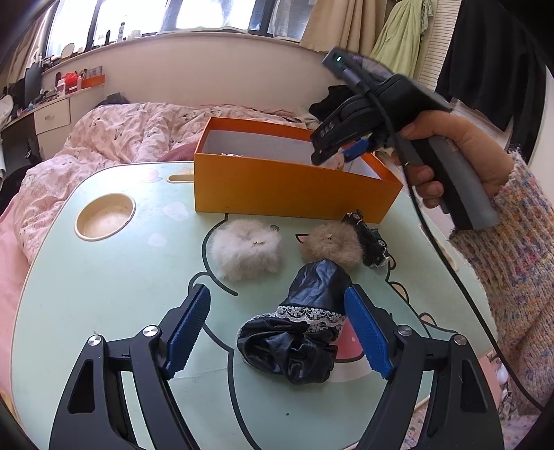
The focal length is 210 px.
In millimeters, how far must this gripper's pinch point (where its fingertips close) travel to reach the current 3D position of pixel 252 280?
43

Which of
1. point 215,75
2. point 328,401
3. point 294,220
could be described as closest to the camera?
point 328,401

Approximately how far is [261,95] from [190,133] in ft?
2.338

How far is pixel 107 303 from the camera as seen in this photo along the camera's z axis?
11.8 cm

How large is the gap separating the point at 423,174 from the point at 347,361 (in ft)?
0.531

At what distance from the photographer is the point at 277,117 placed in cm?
109.6

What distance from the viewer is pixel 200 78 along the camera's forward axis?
1.057m

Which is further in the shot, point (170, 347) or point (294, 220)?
point (294, 220)

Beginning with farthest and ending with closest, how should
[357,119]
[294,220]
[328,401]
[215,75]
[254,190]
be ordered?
[215,75], [294,220], [254,190], [357,119], [328,401]

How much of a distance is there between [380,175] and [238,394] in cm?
29.9

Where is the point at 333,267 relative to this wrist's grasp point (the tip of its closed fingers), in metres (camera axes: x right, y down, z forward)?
(0.038, -0.012, 0.004)

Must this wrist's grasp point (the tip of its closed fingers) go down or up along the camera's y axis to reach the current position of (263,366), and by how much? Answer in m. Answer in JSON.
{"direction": "down", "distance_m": 0.045}

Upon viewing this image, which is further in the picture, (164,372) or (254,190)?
(254,190)

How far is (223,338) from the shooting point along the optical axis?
0.128 m

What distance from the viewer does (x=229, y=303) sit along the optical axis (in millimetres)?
149

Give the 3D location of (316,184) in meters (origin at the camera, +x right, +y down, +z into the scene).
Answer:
(0.041, -0.048, 0.209)

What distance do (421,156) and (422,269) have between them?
0.502 feet

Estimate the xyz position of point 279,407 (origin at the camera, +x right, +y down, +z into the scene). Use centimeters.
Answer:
(0.3, 11.0, 9.9)

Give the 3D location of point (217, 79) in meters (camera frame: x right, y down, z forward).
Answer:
(-0.376, -0.992, 1.087)

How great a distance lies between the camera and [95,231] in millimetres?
162

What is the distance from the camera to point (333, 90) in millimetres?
1135

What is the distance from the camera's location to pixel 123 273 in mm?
141

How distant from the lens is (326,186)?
21.3cm

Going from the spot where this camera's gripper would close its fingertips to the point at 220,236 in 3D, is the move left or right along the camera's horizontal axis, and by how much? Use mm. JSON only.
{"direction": "left", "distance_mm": 44}

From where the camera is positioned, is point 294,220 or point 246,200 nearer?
point 246,200

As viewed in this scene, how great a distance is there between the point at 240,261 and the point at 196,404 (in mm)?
105

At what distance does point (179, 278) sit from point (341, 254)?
134 millimetres
